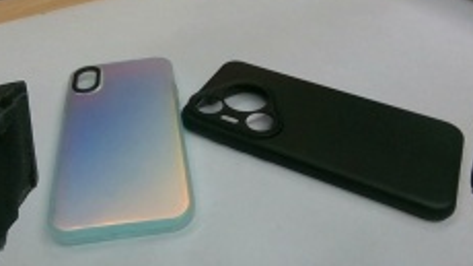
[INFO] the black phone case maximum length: 6.3 inches
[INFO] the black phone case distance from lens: 10.2 inches
